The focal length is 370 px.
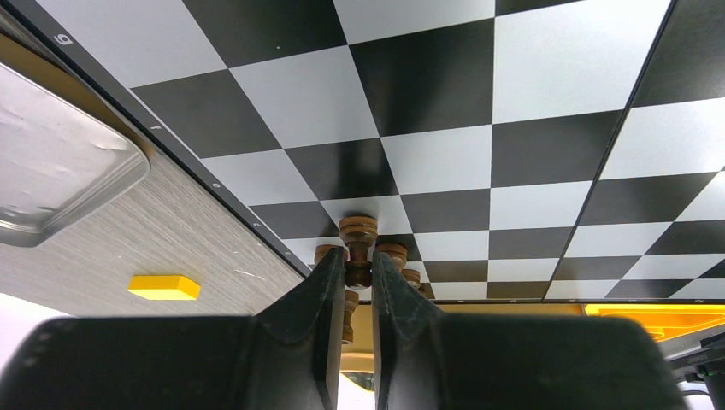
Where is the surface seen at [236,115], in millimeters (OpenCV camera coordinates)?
(-36, -26, 107)

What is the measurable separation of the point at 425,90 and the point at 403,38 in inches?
0.63

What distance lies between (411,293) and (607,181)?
7.7cm

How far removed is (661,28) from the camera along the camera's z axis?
0.07 meters

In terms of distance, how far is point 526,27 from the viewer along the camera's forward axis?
7.6 cm

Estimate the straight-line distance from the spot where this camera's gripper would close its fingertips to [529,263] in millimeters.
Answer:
90

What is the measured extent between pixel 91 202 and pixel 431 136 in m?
0.17

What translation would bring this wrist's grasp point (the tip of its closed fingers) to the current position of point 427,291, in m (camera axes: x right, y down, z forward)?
(0.043, 0.034, 0.078)

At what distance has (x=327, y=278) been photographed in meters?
0.10

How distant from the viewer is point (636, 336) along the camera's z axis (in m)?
0.03

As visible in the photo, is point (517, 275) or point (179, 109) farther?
point (517, 275)

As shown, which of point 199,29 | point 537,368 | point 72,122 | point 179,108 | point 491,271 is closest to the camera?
point 537,368

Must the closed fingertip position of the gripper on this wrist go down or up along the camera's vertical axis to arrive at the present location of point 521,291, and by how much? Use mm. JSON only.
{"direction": "down", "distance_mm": 31}

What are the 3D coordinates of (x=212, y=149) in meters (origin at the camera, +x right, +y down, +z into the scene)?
(-0.049, -0.018, 0.121)

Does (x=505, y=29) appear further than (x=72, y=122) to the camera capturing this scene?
No

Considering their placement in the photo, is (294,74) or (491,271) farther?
(491,271)

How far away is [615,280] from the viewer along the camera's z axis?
7.42 inches

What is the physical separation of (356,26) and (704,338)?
43.6cm

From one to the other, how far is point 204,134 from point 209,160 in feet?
0.04

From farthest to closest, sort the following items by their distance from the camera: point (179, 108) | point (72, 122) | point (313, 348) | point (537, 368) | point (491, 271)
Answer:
point (491, 271), point (72, 122), point (179, 108), point (313, 348), point (537, 368)

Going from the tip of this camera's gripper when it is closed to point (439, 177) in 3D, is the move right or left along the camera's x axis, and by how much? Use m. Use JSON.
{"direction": "right", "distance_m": 0.029}

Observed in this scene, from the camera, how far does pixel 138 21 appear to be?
0.272 feet

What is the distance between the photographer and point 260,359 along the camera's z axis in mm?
41

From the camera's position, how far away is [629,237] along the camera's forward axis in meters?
0.15

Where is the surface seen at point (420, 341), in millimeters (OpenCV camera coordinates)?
(7, 15, 42)

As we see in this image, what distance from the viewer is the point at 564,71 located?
0.277 ft

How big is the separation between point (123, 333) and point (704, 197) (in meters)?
0.16
